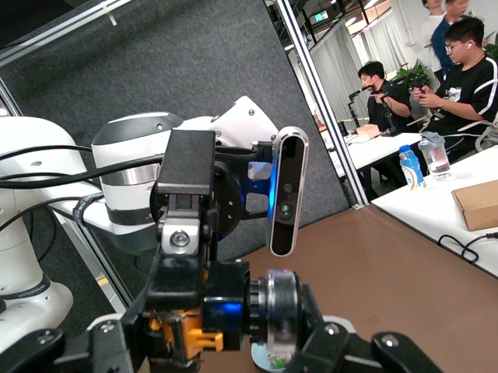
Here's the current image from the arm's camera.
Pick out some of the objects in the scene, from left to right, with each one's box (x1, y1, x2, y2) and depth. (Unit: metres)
black cable: [215, 146, 258, 162]; 0.215 m
brown cardboard box: [356, 124, 381, 141]; 2.618 m
blue bottle: [399, 145, 426, 190]; 1.229 m
clear plastic bottle: [418, 132, 452, 181]; 1.222 m
brown cardboard box: [451, 180, 498, 231]; 0.853 m

